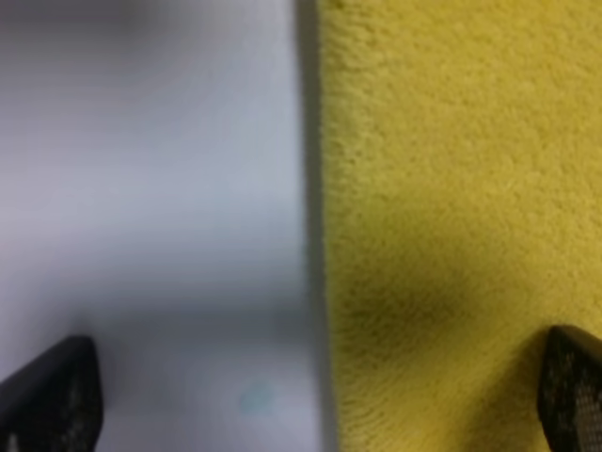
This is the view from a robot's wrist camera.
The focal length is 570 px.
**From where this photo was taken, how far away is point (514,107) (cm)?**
10 cm

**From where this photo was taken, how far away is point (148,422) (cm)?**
13 cm

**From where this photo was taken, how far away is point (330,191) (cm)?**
11 cm

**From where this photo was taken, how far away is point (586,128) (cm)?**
11 cm

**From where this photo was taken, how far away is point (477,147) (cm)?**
11 cm

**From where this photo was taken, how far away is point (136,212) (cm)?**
11 cm

